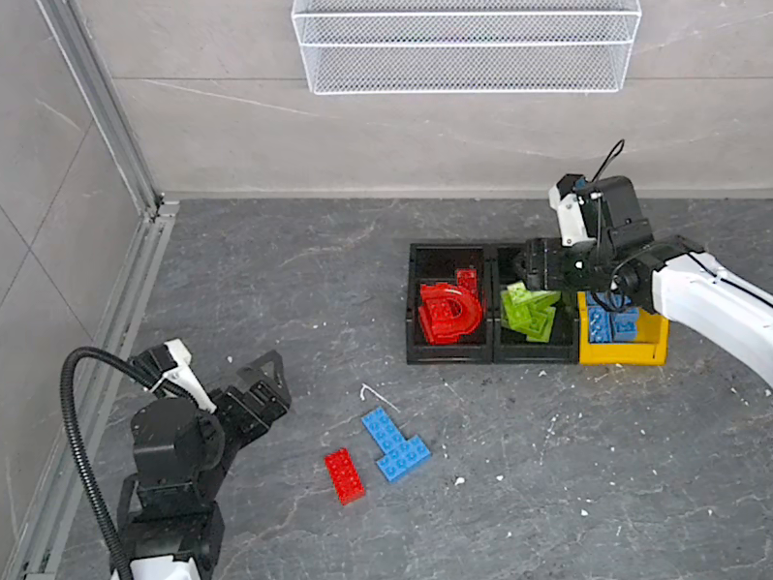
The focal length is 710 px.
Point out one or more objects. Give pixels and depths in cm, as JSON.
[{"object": "red lego brick", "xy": [346, 478], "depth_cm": 89.4}, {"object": "white wire mesh basket", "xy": [546, 35], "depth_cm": 90.3}]
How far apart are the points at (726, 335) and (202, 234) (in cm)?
87.6
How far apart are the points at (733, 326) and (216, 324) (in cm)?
75.3
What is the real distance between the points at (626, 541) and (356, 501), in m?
0.336
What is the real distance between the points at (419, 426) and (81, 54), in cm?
71.5
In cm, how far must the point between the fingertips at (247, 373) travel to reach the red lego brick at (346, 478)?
18.6
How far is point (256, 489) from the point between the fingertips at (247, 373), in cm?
16.9
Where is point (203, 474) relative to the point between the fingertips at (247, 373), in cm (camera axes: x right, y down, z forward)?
0.6, 7.1, -16.4
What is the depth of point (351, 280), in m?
1.118
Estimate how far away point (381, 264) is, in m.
1.141
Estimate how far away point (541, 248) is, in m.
0.877
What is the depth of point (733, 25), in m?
1.021
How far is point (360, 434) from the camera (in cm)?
94.8
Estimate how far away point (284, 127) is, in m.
1.157
